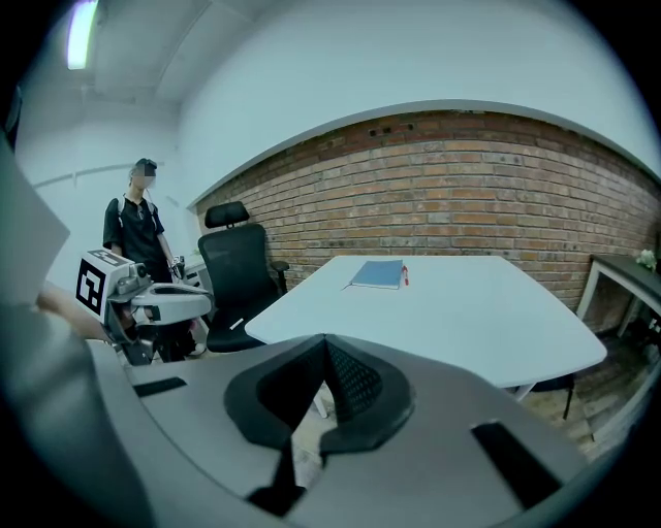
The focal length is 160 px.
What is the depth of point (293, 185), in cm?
98.1
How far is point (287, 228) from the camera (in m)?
1.11
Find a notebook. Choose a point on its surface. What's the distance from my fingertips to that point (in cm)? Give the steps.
Where the fingertips would meet: pixel (317, 332), depth ≈ 10.7 cm
Notebook: pixel (377, 273), depth ≈ 51.8 cm
Ahead = object depth − fingertip depth = 51.8 − 10.7 = 41.1 cm
Right of the fingertips ≈ 18.1 cm
Down from the fingertips ≈ -0.2 cm
Total distance = √(ahead² + right² + down²) = √(41.1² + 18.1² + (-0.2)²) = 44.9 cm
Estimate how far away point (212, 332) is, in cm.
71.8
